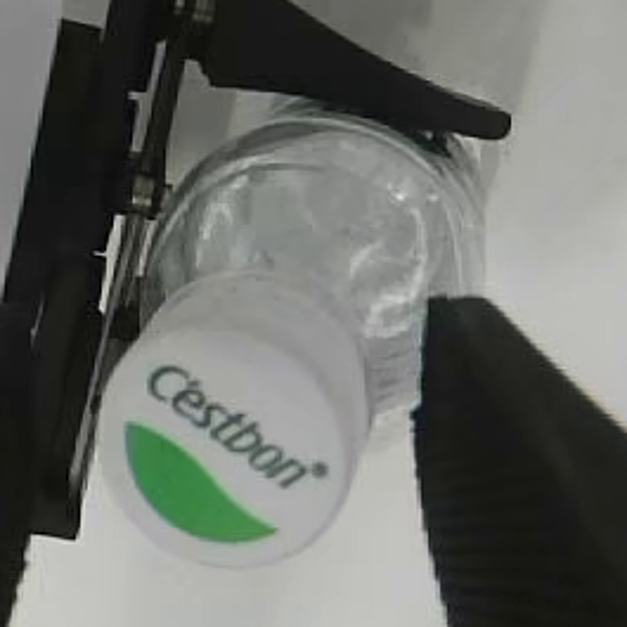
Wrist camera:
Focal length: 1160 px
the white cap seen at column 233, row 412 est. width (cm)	2.9
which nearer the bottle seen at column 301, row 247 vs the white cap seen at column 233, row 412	white cap
